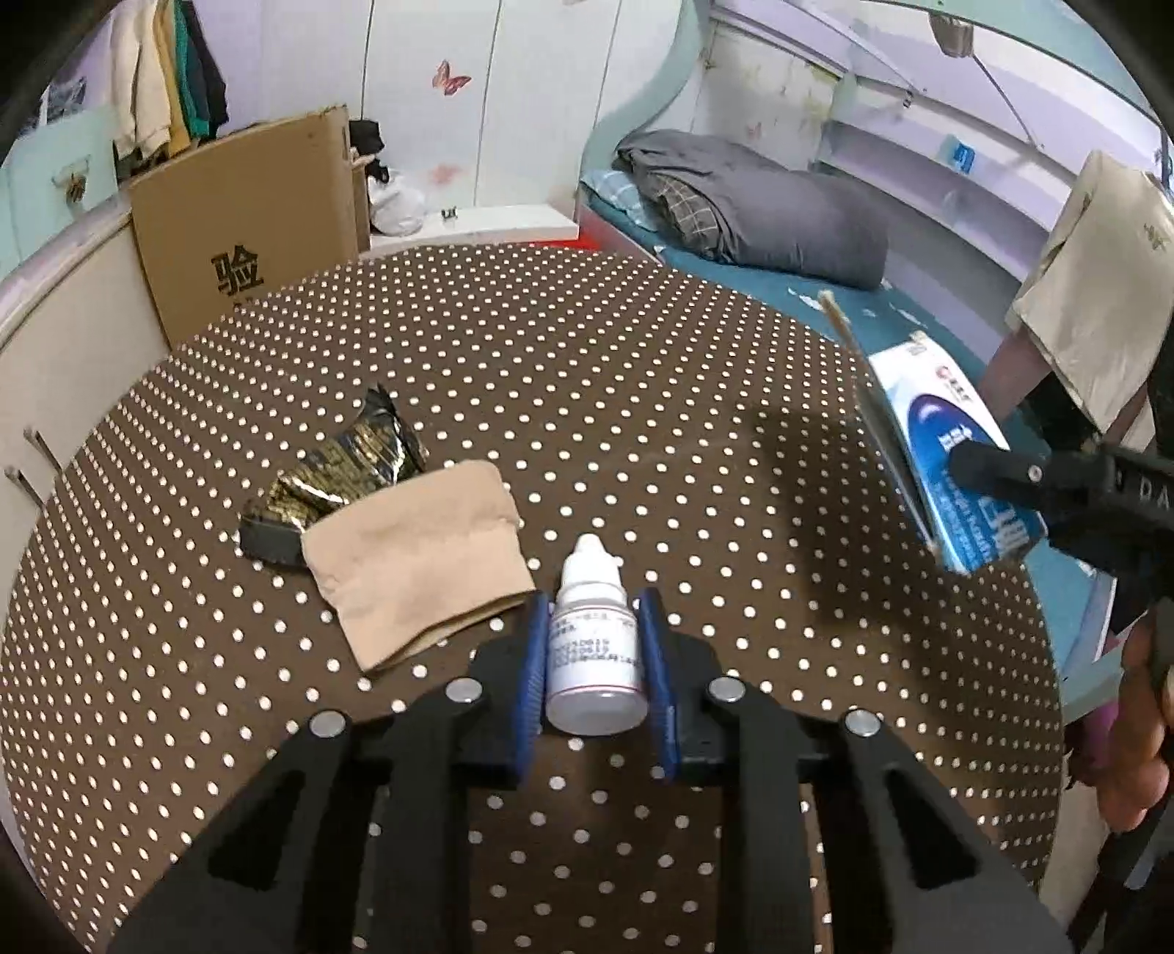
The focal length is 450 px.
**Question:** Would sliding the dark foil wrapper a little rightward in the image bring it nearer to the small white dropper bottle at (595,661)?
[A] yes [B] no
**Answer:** [A] yes

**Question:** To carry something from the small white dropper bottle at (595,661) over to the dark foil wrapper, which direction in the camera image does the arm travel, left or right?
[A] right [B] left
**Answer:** [B] left

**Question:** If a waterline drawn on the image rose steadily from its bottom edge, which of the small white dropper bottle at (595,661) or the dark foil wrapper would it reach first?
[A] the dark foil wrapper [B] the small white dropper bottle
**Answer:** [B] the small white dropper bottle

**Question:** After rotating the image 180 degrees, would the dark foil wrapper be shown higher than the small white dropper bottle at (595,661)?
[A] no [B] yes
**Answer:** [A] no

